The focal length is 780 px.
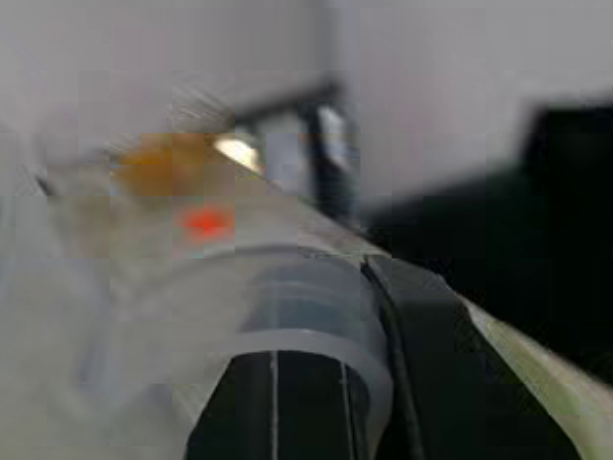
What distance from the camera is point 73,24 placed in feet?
2.688

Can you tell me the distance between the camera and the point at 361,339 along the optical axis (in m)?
0.074

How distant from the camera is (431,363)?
0.073m

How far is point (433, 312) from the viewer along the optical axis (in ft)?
0.259
